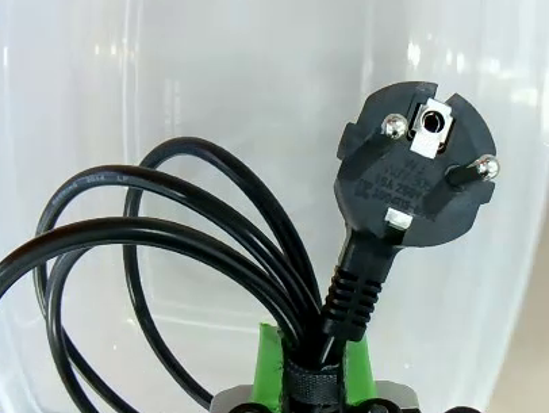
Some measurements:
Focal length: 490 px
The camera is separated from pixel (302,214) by 249 millimeters.
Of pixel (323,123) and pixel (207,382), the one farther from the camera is pixel (207,382).
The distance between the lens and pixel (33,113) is 208 millimeters.
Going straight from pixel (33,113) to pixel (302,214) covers 142 millimeters.
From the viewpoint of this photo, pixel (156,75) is 235 millimeters away.
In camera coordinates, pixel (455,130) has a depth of 105 millimeters.
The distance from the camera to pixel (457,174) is 105 millimeters.
